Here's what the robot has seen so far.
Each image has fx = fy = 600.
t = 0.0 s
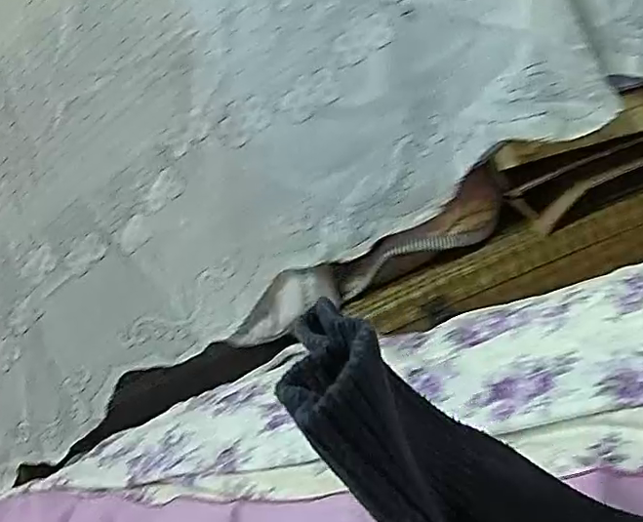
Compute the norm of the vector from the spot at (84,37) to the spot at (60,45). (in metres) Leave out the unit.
0.028
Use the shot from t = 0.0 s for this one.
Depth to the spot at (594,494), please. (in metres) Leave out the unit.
0.246
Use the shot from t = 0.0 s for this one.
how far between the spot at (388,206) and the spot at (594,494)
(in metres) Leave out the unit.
0.321
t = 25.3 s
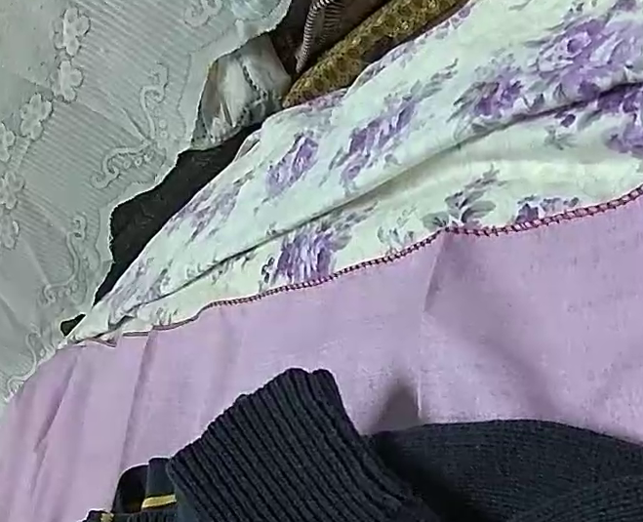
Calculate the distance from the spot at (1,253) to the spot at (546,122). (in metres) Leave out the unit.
0.700
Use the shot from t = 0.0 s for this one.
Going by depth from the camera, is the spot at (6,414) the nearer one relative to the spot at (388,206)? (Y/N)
N
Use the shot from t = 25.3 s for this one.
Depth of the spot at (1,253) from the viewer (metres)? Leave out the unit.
0.687
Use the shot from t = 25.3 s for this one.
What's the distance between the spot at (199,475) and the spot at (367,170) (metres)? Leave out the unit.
0.128
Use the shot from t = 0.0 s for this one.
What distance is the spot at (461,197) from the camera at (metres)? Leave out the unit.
0.533
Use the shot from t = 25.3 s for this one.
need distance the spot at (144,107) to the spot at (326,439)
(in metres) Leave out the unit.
0.463
